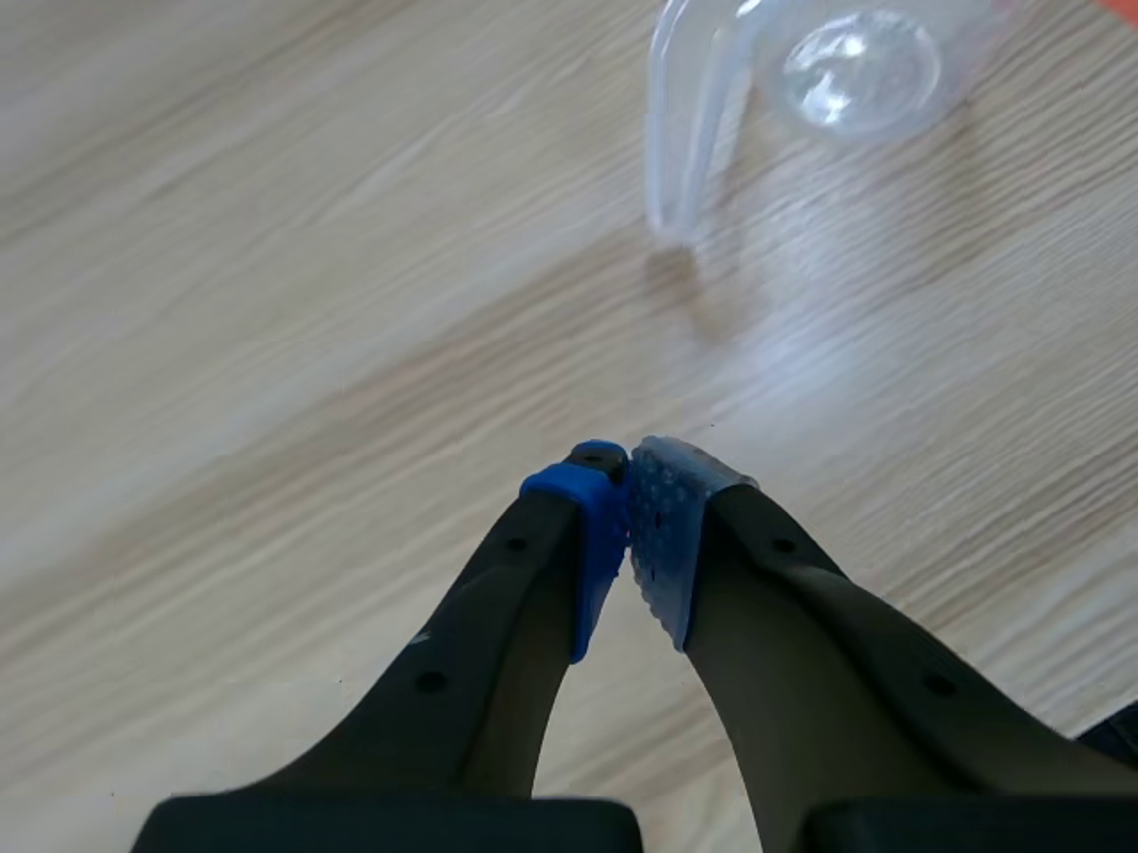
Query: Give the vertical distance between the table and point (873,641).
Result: 5.0 inches.
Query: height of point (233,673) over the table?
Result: 0.0 inches.
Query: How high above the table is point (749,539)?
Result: 4.4 inches.
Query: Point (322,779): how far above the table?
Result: 5.9 inches.
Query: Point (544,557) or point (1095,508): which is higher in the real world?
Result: Point (544,557).
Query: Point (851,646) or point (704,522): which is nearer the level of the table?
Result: Point (704,522).
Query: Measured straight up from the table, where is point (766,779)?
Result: 4.1 inches.
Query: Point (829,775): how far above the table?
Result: 4.7 inches.
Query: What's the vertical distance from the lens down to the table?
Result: 8.3 inches.
